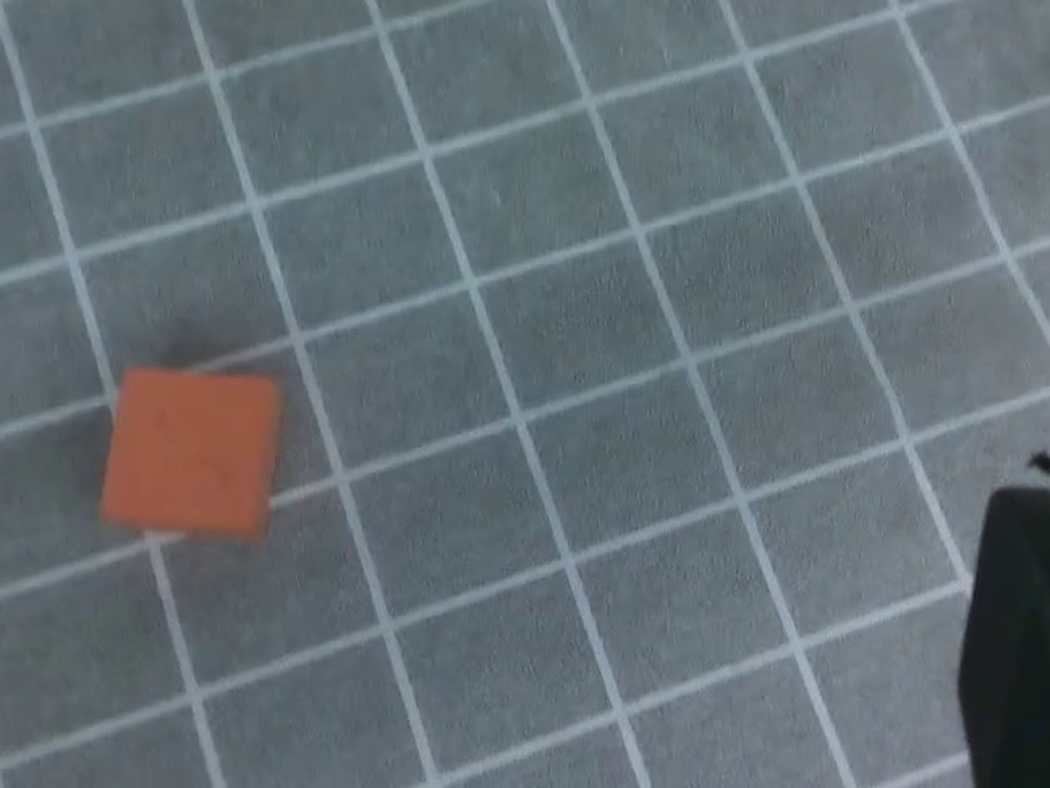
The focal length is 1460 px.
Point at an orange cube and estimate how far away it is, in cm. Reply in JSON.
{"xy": [196, 419], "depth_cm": 33.5}
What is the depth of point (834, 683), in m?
0.364
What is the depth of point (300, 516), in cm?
36.3
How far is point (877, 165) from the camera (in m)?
0.410
